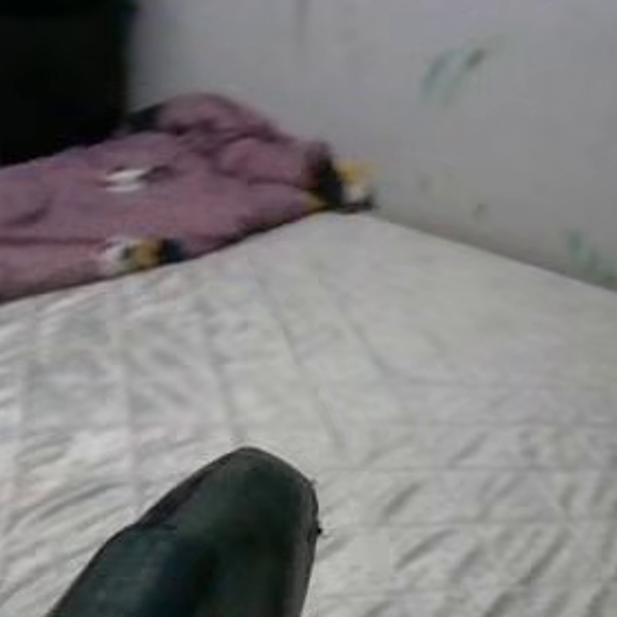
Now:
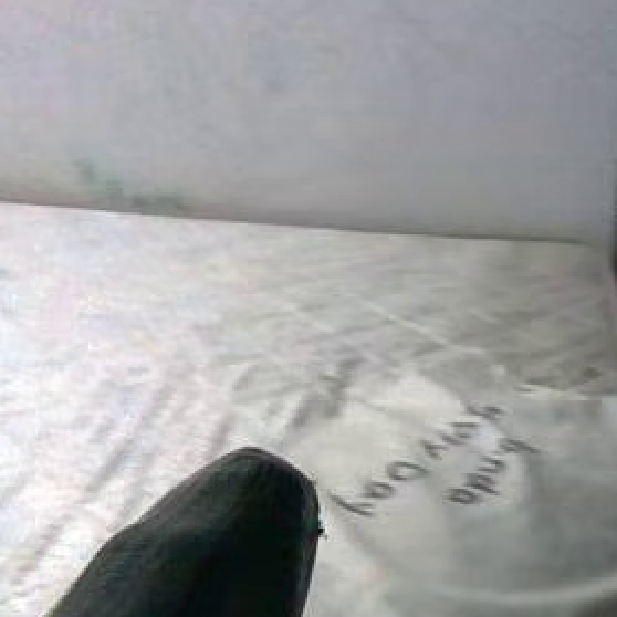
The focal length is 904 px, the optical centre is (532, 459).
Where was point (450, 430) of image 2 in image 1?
out of view
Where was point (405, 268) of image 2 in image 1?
out of view
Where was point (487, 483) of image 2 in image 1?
out of view
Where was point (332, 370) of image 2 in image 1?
out of view
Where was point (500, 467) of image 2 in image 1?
out of view
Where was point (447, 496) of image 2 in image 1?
out of view
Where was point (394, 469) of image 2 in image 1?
out of view
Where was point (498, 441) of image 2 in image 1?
out of view
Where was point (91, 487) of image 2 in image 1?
out of view
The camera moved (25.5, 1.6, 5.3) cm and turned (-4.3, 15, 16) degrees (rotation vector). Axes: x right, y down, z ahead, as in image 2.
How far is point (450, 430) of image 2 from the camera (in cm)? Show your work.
In image 1: out of view, so can't triangulate
Depth by eye ≈ 55.5 cm
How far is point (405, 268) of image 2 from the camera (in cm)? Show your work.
In image 1: out of view, so can't triangulate
Depth by eye ≈ 126.5 cm
